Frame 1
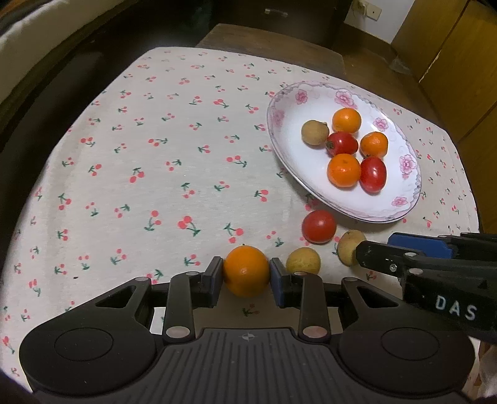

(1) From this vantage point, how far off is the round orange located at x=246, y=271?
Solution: 140 mm
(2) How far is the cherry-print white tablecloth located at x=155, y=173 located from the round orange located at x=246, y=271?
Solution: 123 mm
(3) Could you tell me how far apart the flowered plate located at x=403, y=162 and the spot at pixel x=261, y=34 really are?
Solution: 374 mm
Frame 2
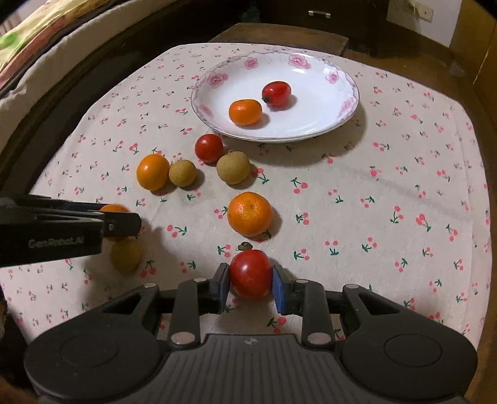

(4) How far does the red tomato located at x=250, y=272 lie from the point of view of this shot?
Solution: 135 mm
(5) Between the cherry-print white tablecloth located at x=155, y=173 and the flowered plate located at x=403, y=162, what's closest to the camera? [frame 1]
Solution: the cherry-print white tablecloth
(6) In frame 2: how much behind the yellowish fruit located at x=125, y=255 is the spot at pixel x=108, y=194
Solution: 49 mm
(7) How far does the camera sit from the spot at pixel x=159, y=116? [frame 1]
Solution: 227 mm
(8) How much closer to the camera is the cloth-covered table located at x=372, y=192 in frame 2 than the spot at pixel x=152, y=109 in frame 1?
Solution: 40 mm
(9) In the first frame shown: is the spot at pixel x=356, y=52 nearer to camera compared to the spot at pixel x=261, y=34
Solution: no
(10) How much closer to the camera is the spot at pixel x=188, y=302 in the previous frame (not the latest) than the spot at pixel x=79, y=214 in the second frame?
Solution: 33 mm
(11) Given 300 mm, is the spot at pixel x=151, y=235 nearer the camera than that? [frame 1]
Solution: yes
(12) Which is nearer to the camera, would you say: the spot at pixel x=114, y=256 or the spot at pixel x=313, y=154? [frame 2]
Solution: the spot at pixel x=114, y=256
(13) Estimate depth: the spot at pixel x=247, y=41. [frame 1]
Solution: 352 mm
